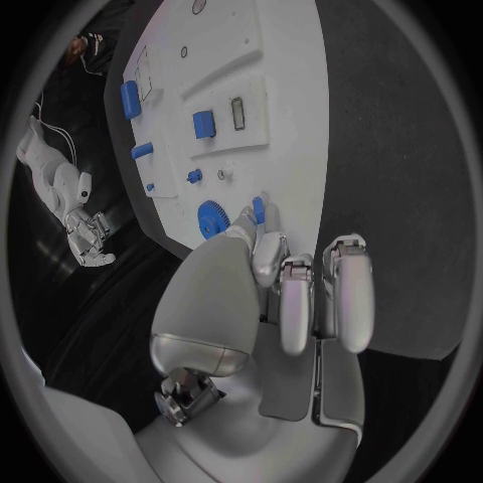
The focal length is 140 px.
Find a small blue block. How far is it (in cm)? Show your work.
Location: (203, 121)
Edge pixels: (202, 112), (206, 137)
Size in the image = √((206 − 202)² + (137 − 112)²) = 25 px
Real size ≈ 2.1 cm
Distance = focal length × real size ÷ size in the image = 140 × 2.1 ÷ 25 = 11.8 cm
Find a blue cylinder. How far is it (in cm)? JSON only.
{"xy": [143, 150], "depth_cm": 17.3}
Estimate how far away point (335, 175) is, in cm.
9.6
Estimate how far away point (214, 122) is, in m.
0.120
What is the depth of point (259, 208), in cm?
13.2
